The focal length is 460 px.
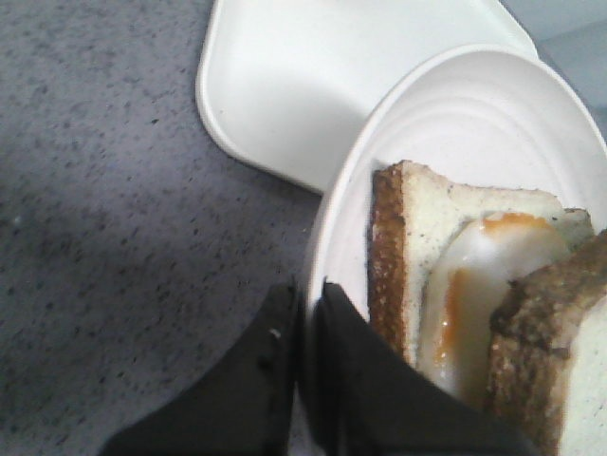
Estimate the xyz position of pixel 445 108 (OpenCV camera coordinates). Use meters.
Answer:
(0.056, -0.039, 0.184)

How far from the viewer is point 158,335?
0.634 feet

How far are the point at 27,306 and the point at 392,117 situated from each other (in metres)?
0.145

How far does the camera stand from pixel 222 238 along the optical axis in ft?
0.735

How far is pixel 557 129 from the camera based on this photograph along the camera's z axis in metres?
0.204

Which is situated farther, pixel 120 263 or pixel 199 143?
pixel 199 143

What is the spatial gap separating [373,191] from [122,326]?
4.39 inches

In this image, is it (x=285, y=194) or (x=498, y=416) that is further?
(x=285, y=194)

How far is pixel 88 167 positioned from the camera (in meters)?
0.192

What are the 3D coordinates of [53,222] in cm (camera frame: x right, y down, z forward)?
(-9.6, 0.6, 17.9)

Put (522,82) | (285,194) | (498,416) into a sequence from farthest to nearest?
1. (285,194)
2. (522,82)
3. (498,416)

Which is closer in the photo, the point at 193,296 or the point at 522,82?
the point at 522,82

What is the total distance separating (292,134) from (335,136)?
37mm

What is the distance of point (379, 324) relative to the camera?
0.156 meters

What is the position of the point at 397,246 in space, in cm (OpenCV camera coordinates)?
(3.1, 1.3, 15.4)

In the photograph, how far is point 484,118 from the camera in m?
0.195

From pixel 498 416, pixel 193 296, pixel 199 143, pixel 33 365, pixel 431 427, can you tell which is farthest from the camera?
pixel 199 143

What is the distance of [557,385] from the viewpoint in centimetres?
13.1

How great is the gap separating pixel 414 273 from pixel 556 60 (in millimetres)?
581

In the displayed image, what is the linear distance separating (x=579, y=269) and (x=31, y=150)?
20.3 cm

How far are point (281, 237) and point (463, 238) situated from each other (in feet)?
0.360

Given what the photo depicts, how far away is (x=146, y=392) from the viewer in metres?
0.186

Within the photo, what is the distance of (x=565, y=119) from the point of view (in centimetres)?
20.1
